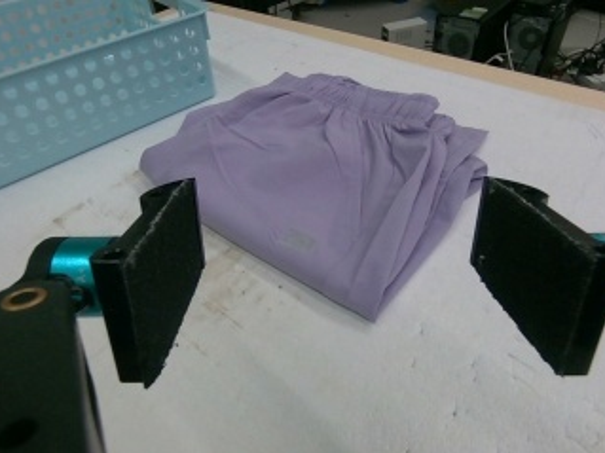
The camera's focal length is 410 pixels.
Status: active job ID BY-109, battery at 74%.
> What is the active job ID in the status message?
The active job ID is BY-109.
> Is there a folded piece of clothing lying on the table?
Yes, a folded piece of clothing is lying on the table.
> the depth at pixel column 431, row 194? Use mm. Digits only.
262
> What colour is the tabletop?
The tabletop is white.
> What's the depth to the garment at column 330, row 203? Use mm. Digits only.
280
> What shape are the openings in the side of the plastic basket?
Round holes
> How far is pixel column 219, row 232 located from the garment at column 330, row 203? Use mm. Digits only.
77
